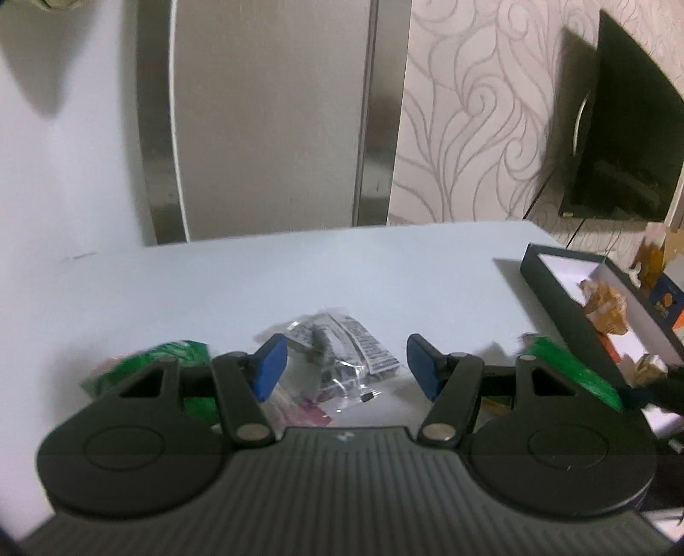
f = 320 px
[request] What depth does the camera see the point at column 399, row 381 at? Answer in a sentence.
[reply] It's roughly 230 millimeters from the lens.
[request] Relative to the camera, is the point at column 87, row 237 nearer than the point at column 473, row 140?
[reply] yep
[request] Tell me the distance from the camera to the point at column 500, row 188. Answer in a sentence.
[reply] The depth is 626 millimeters.
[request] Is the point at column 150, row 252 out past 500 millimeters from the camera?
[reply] nope
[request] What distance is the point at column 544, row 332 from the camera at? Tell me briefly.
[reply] Maybe 284 millimeters.
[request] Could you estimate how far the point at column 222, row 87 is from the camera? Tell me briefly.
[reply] Roughly 352 millimeters from the viewpoint.
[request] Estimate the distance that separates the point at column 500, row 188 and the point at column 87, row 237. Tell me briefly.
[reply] 838 millimeters
